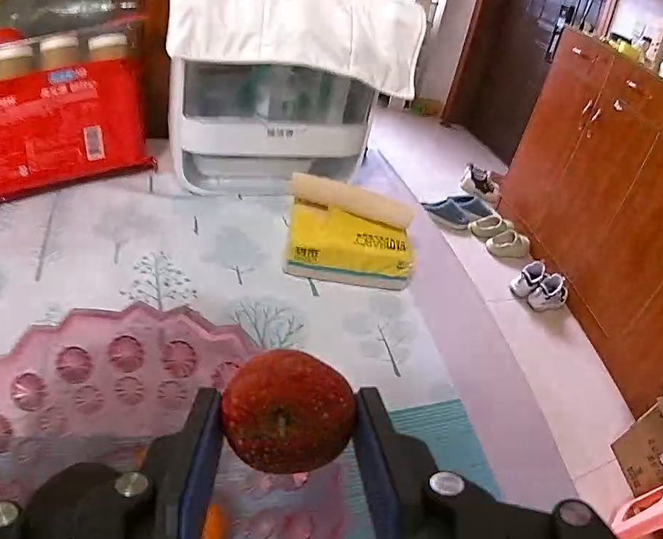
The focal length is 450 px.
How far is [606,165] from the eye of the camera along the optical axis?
154.9cm

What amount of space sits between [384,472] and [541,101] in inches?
87.52

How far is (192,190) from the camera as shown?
0.552 meters

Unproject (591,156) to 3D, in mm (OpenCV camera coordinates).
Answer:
(1132, -489, 1629)

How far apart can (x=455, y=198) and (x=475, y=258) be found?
0.426m

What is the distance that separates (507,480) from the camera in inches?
13.64

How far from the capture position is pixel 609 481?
3.832 ft

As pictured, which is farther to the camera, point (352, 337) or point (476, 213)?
point (476, 213)

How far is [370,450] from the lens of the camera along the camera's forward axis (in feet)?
0.317

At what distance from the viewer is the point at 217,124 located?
479 mm

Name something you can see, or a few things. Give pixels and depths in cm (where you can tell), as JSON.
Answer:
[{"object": "pink glass fruit dish", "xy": [110, 365]}, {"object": "small red apple", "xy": [290, 411], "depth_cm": 10.1}]

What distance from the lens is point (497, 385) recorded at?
429 mm

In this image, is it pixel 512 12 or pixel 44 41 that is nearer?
pixel 44 41

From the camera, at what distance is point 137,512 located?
0.217ft

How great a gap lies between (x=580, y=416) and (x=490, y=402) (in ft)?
4.134

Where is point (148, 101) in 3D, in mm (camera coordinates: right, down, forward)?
(-280, -266, 614)

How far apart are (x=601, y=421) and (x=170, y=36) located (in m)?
1.712

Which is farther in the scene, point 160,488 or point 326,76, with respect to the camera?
point 326,76
